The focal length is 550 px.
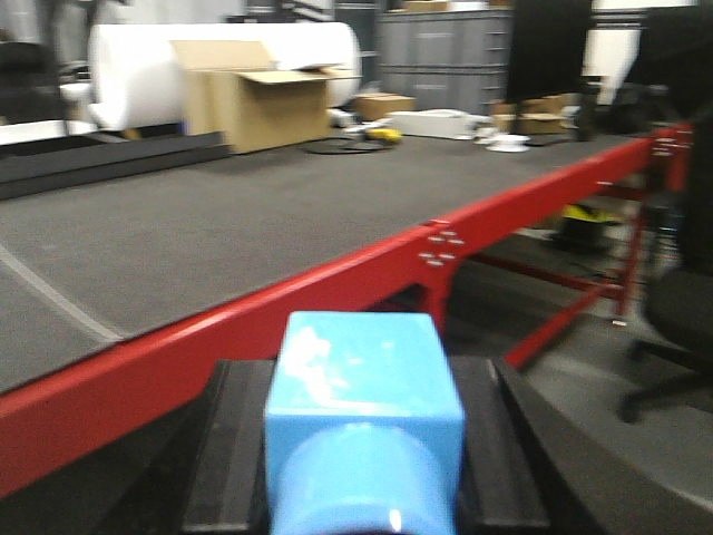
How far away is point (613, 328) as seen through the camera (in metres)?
2.227

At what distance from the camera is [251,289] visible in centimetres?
81.3

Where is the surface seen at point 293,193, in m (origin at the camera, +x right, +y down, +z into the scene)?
(-0.147, -0.133, 1.300)

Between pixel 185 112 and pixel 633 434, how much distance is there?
167.3cm

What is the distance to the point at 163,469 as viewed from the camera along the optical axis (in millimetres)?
87

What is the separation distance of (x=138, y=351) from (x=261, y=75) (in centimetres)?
113.9

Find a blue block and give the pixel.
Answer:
(362,397)

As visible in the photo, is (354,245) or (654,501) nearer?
(654,501)

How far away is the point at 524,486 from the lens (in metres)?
0.087

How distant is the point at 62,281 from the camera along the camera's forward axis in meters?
0.862

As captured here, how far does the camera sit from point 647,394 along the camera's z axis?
67.28 inches

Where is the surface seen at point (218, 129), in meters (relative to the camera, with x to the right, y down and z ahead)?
(-0.416, -0.365, 1.687)

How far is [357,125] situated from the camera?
209.4 cm

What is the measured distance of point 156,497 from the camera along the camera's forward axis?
0.265 ft

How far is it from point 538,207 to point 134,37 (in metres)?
1.337

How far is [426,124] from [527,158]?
0.485m

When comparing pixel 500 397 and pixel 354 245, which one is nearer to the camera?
pixel 500 397

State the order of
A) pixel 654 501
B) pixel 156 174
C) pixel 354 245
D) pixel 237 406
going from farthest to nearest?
1. pixel 156 174
2. pixel 354 245
3. pixel 237 406
4. pixel 654 501
